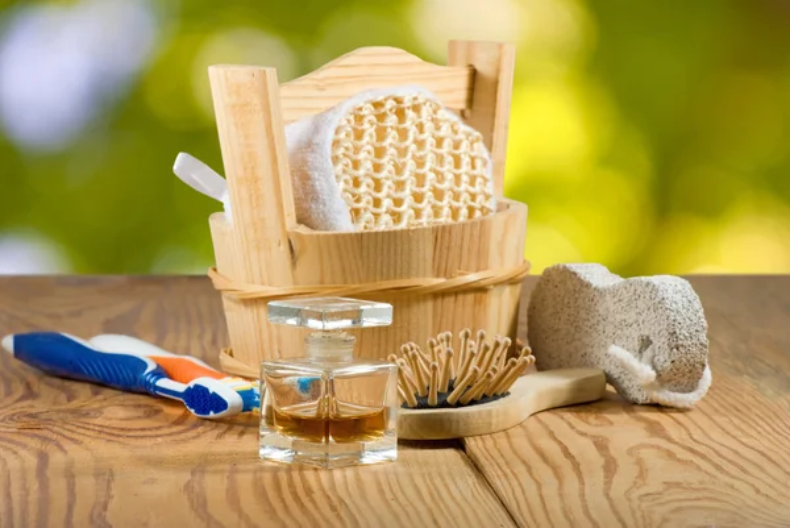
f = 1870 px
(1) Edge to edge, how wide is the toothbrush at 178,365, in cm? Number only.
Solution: 1.6
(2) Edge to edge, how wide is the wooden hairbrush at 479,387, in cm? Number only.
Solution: 5.8
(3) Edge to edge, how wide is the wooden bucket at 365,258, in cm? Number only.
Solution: 19.1
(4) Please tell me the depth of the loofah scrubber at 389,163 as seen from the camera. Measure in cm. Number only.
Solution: 118.5
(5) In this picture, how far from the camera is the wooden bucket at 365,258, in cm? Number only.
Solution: 112.7
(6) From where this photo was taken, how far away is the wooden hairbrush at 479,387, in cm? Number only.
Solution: 108.5
